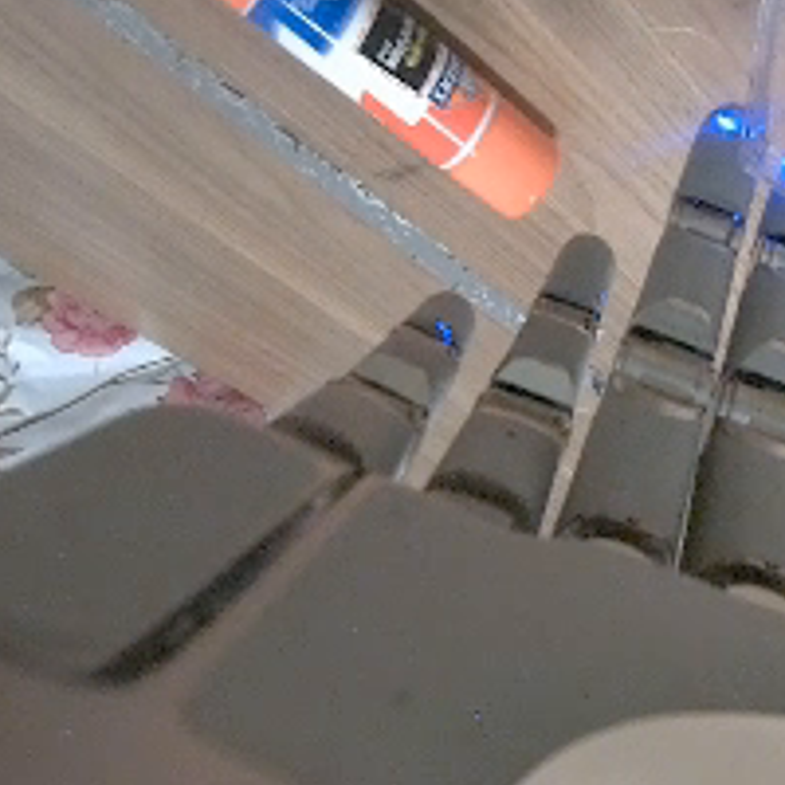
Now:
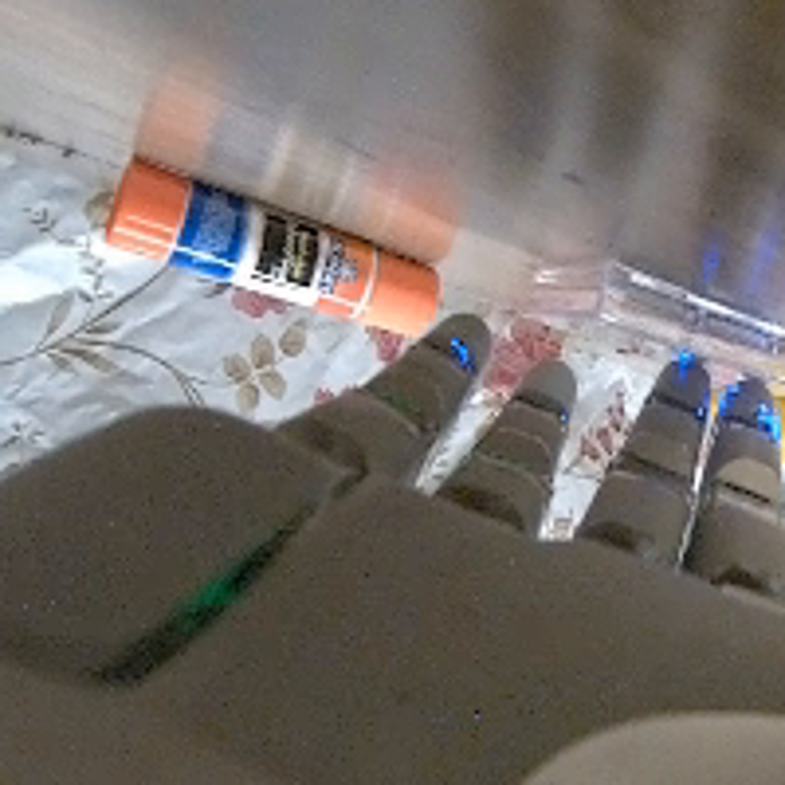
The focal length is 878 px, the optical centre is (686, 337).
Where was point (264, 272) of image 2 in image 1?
[374, 49]
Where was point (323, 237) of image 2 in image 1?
[446, 45]
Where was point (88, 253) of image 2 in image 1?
[2, 353]
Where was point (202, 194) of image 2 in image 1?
out of view
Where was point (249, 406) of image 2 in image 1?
hidden
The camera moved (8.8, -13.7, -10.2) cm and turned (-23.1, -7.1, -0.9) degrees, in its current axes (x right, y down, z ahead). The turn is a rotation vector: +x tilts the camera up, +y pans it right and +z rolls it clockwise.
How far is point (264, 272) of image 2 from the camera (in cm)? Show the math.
Same point in image 1: (374, 49)
Lens distortion: small, but non-square pixels can throw off triangulation
Depth by eye ≈ 29.6 cm
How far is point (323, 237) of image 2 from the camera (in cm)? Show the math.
Same point in image 1: (446, 45)
Lens distortion: small, but non-square pixels can throw off triangulation
Depth by eye ≈ 30.7 cm
